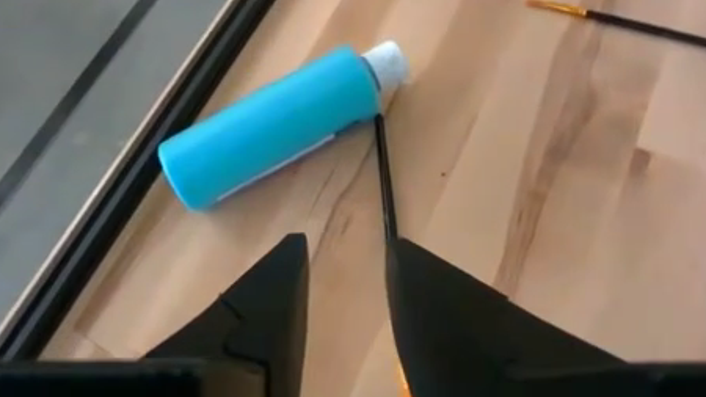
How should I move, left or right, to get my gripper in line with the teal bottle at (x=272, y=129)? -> Left.
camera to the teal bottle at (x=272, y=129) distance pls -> Roughly 30.3 centimeters.
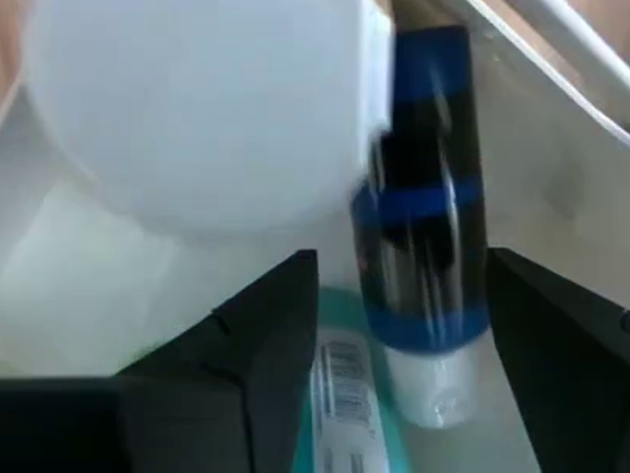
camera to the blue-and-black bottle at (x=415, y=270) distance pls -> Roughly 11.7 centimeters.
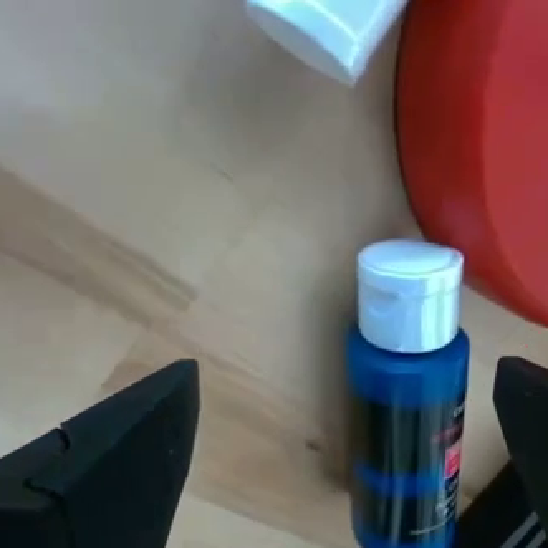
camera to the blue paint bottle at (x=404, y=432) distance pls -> Roughly 14.6 centimeters.
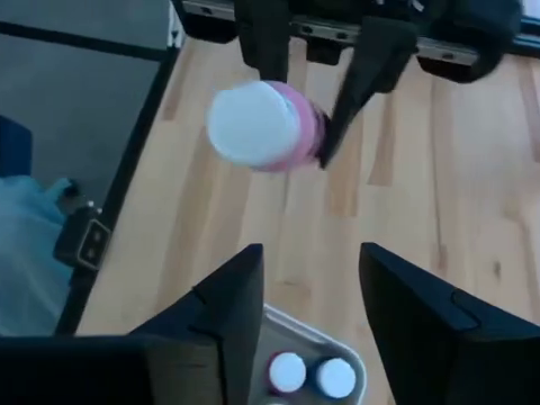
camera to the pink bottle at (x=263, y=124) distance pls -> Roughly 11.5 centimeters.
